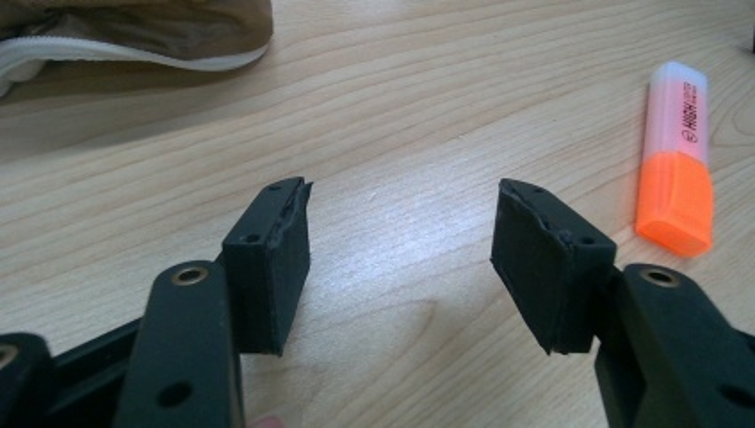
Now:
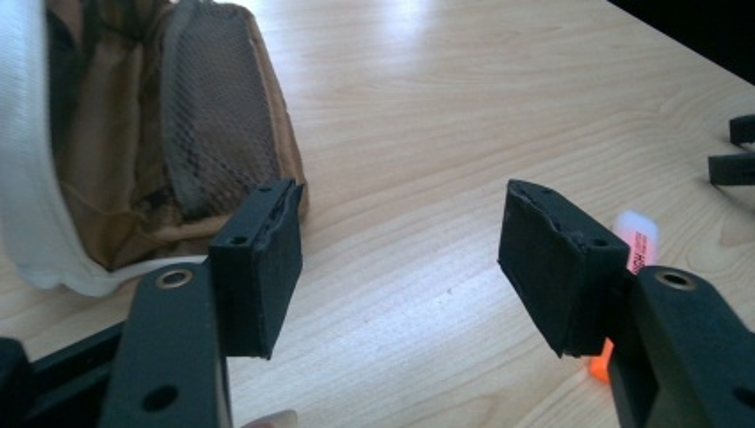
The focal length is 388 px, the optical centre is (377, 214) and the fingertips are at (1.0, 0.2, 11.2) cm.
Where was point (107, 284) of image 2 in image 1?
out of view
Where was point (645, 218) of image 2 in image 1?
[692, 69]
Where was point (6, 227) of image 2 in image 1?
out of view
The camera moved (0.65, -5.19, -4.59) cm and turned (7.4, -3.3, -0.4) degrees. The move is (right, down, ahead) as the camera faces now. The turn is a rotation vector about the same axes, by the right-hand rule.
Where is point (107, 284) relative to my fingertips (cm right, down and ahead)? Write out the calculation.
Match in image 1: out of view, so can't triangulate
Depth ~ 16.6 cm
Right of the camera = (x - centre x) * depth / focal length = (107 - 377) * 16.6 / 388 = -11.6 cm
Down from the camera = (y - centre y) * depth / focal length = (284 - 214) * 16.6 / 388 = 3.0 cm
From the fingertips = (right, down, depth) - fingertips = (-11.6, 3.0, 16.6) - (1.0, 0.2, 11.2) = (-12.6, 2.8, 5.4) cm
Would the fingertips close on that exact spot? no
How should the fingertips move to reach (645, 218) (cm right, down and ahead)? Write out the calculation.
Match in image 1: (692, 69)
Lens distortion: small
With the camera's turn undone = (692, 69) rotated by (-7.4, 3.3, 0.4) degrees = (718, 120)
Shift in y = 120 - 218 = -98 px
Pixels from centre = 120 - 214 = -94 px
Depth = (focal length * move down - pixels from centre * move ahead) / shift = (388 * (-5.19) - (-94) * (-4.59)) / (-98) = (-2013.72 - 431.46) / (-98) = -2445.18 / (-98) = 25.0 cm
Right of the camera ~ 17.5 cm
Down from the camera ~ 0.3 cm
From the fingertips = (right, down, depth) - fingertips = (17.5, 0.3, 25.0) - (1.0, 0.2, 11.2) = (16.5, 0.1, 13.8) cm
Would the fingertips close on that exact spot? no
